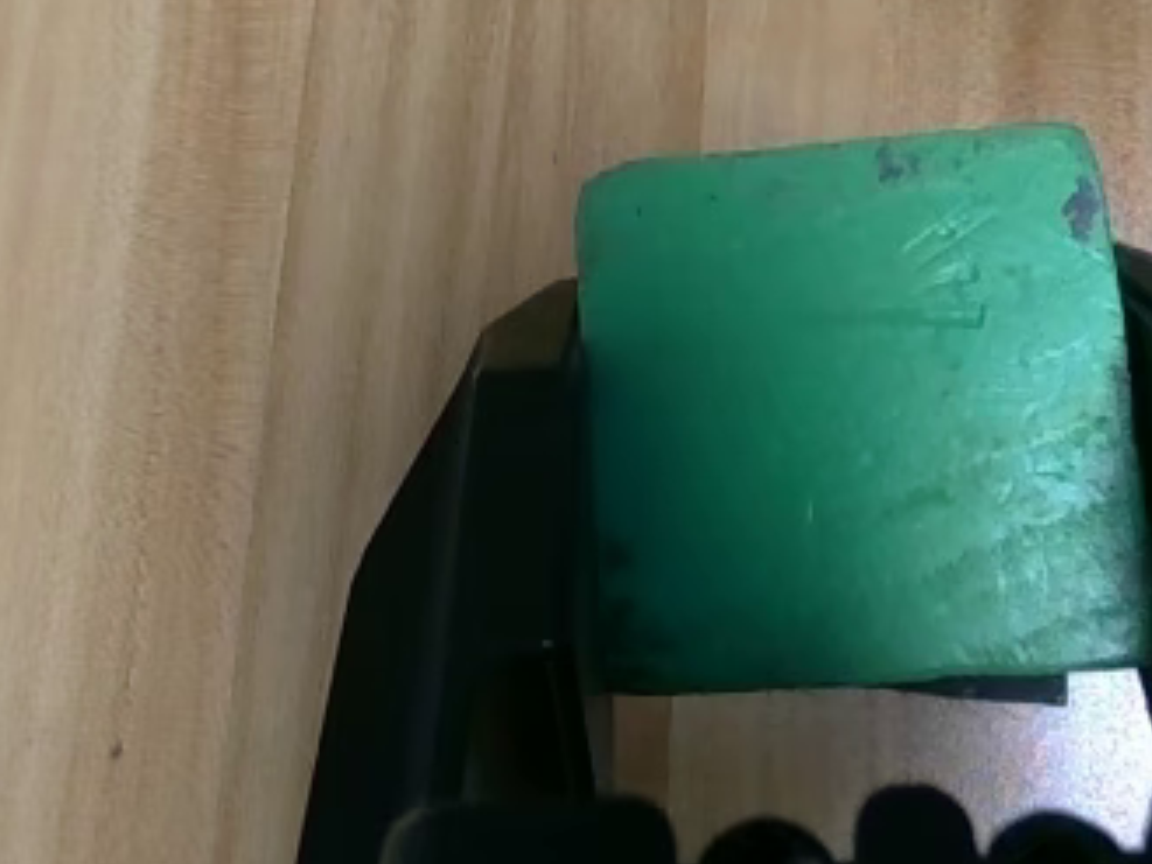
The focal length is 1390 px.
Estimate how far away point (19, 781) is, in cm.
18.5
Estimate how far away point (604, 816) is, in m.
0.063
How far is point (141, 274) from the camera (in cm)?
20.0
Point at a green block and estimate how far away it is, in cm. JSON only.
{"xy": [856, 407], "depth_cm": 10.8}
